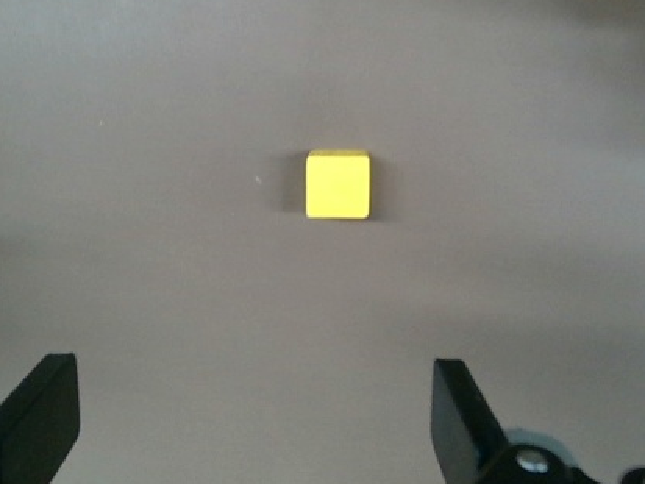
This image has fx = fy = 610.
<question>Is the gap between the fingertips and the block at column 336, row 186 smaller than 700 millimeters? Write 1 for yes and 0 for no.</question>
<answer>1</answer>
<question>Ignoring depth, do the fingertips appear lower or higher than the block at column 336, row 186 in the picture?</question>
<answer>lower</answer>
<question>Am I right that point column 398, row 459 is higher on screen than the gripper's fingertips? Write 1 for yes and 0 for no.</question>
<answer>0</answer>
